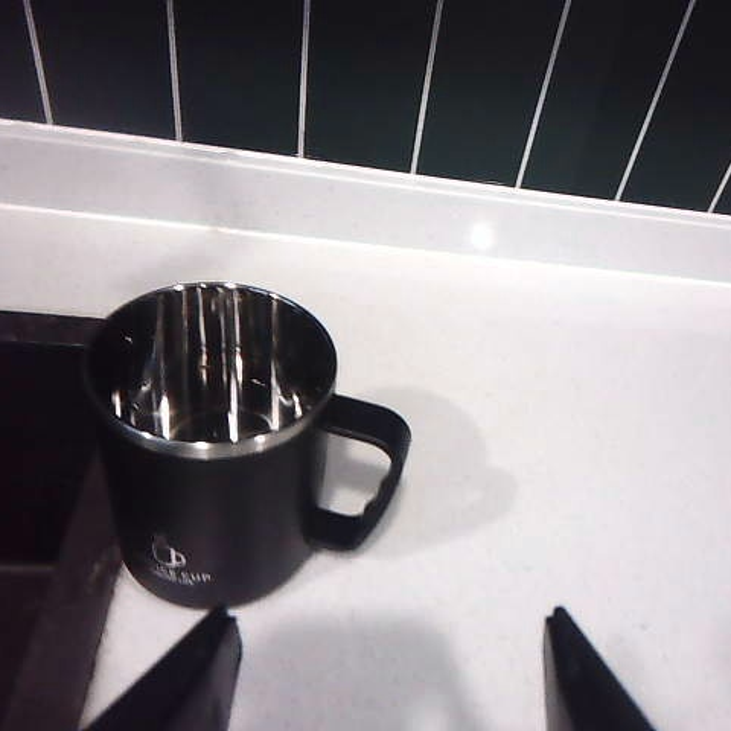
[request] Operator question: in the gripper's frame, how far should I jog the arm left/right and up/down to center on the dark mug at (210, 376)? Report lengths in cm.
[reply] It's 9.8 cm left and 7.4 cm down.
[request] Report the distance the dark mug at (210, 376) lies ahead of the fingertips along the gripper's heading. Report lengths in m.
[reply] Approx. 0.179 m.
